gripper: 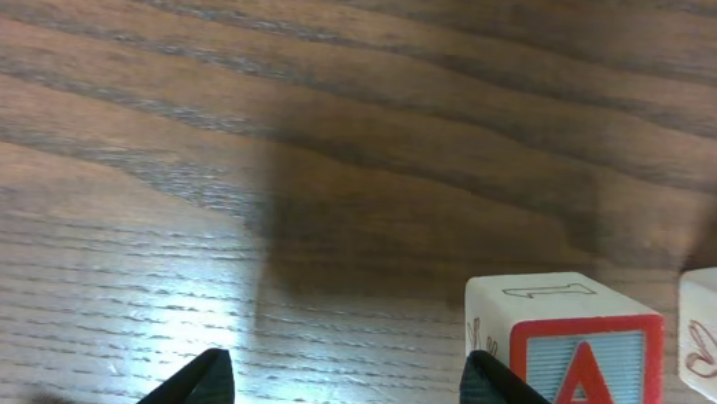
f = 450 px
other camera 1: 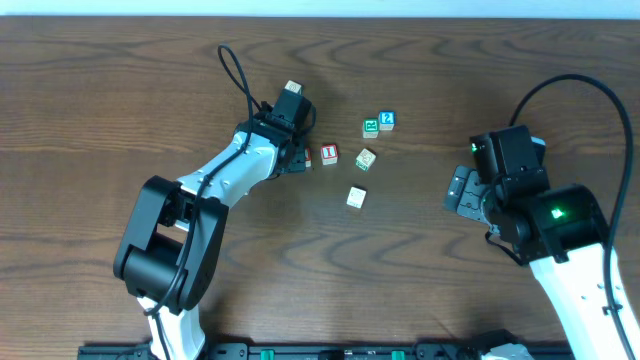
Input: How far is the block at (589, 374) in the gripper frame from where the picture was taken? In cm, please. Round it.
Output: approximately 9 cm
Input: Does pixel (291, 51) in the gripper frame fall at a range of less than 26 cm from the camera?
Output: yes
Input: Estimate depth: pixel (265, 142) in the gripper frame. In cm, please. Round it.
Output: approximately 11 cm
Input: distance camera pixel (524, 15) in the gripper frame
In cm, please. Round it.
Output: approximately 11 cm
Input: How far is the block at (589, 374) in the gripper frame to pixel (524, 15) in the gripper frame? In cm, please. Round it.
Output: approximately 8 cm
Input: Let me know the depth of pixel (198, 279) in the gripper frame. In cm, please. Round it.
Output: approximately 11 cm
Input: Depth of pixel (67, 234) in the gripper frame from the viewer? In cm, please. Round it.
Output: approximately 11 cm
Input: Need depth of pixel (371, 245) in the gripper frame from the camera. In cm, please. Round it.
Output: approximately 11 cm
